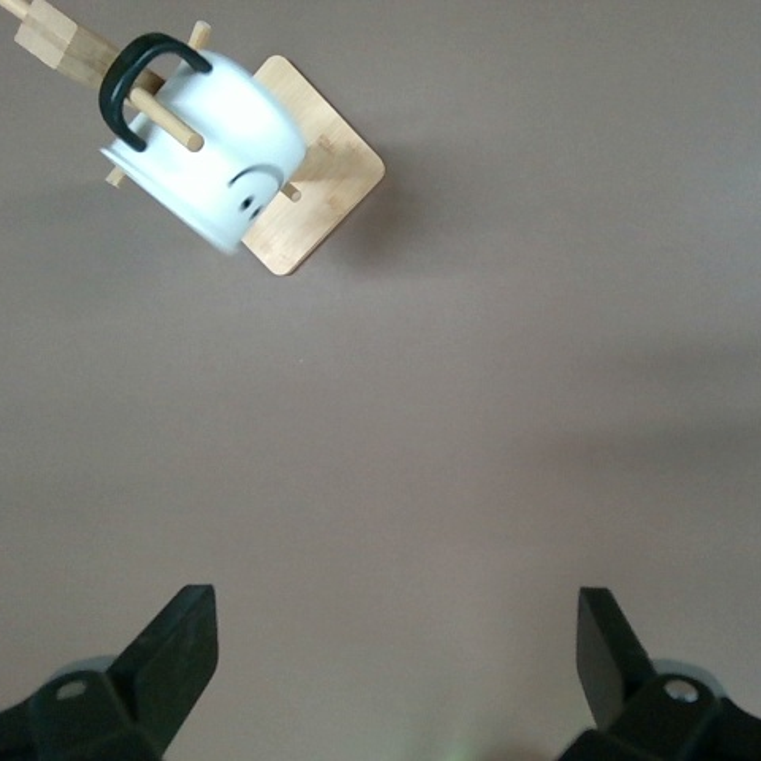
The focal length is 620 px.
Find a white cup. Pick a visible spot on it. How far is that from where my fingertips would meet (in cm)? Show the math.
Where the fingertips would meet: at (397, 619), depth ≈ 16.4 cm
White cup: at (217, 186), depth ≈ 35.0 cm
Ahead = object depth - fingertip depth = 35.0 - 16.4 = 18.6 cm
Right of the fingertips ≈ -11.4 cm
Down from the fingertips ≈ -17.7 cm
Distance = √(ahead² + right² + down²) = √(18.6² + (-11.4)² + (-17.7)²) = 28.1 cm
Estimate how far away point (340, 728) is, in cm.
71.9
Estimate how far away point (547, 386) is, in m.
0.635
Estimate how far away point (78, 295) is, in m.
0.670
